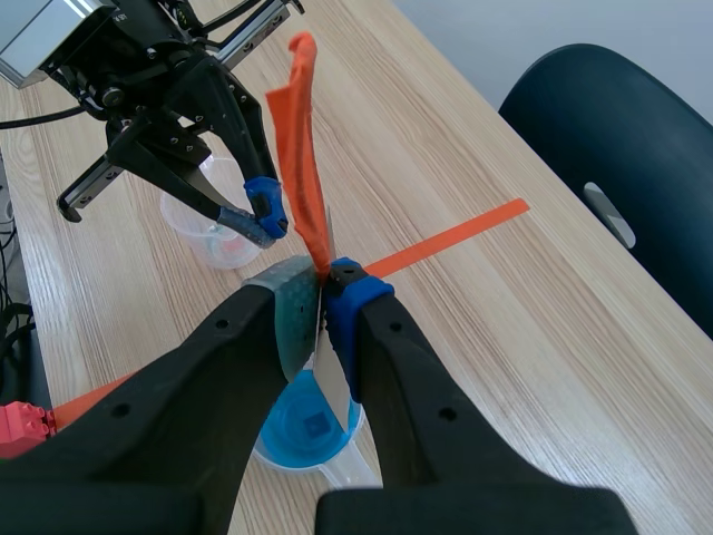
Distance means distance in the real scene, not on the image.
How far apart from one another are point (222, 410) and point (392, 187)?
18.22 inches

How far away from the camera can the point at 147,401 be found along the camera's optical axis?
0.217 feet

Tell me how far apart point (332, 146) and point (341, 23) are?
0.25m

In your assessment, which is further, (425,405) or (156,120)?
(156,120)

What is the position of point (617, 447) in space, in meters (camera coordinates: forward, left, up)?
(0.391, -0.231, -0.166)

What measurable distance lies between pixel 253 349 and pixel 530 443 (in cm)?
37.5

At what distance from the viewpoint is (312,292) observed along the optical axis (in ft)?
0.39

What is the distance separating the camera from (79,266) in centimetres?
46.4

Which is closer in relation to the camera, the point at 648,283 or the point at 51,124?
the point at 648,283

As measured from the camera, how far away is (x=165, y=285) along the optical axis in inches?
17.95

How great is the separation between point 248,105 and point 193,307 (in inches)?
9.91

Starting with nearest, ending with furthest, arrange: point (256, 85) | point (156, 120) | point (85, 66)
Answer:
point (85, 66), point (156, 120), point (256, 85)

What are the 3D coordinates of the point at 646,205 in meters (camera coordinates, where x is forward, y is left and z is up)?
(0.535, -0.352, 0.074)

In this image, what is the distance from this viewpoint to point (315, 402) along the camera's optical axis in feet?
1.28

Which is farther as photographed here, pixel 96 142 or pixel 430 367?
pixel 96 142

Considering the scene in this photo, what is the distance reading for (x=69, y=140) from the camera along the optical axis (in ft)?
1.79

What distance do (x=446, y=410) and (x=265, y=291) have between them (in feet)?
0.17

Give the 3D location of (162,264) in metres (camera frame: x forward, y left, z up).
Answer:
(0.468, 0.217, 0.000)

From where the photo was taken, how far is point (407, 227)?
1.635 ft

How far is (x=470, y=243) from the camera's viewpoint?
490 millimetres

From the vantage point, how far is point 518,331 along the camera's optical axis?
17.41 inches

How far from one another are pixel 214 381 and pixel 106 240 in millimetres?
480

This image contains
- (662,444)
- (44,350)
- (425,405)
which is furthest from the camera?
(44,350)
